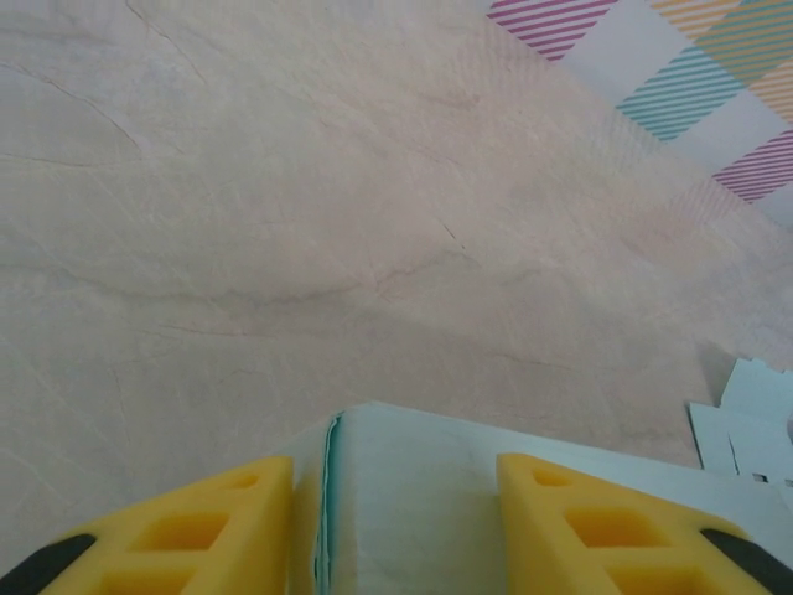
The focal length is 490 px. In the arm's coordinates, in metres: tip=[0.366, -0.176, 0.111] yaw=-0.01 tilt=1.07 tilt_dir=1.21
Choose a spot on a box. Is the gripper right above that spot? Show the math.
Box: at (421, 440)
Where the gripper would land: (393, 483)
Offset right in the picture ~ 0.006 m
Offset up in the picture ~ 0.009 m
Picture right, in the arm's axes = (cos(yaw), sin(yaw)) = (cos(-0.01), sin(-0.01)) = (1.000, -0.010)
Picture up, in the arm's axes = (-sin(yaw), cos(yaw)) = (0.010, 1.000)
Move = offset right * picture right + offset up * picture up = 0.006 * (1.000, -0.010) + 0.009 * (0.010, 1.000) = (0.006, 0.009) m
Target = tip + move = (0.366, -0.176) + (0.006, 0.009) = (0.372, -0.167) m
Distance to move = sqrt(0.006**2 + 0.009**2) = 0.011 m
Lined up (within 0.02 m)? 0.011 < 0.02, so yes
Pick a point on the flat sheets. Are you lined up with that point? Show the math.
Flat sheets: at (756, 422)
Where the gripper would land: (393, 483)
Offset right in the picture ~ 0.379 m
Offset up in the picture ~ 0.083 m
Picture right, in the arm's axes = (cos(yaw), sin(yaw)) = (cos(-0.01), sin(-0.01)) = (1.000, -0.010)
Picture up, in the arm's axes = (-sin(yaw), cos(yaw)) = (0.010, 1.000)
Move = offset right * picture right + offset up * picture up = 0.379 * (1.000, -0.010) + 0.083 * (0.010, 1.000) = (0.380, 0.079) m
Target = tip + move = (0.366, -0.176) + (0.380, 0.079) = (0.746, -0.097) m
Distance to move = sqrt(0.380**2 + 0.079**2) = 0.388 m
Lined up (within 0.02 m)? 0.388 >= 0.02, so no
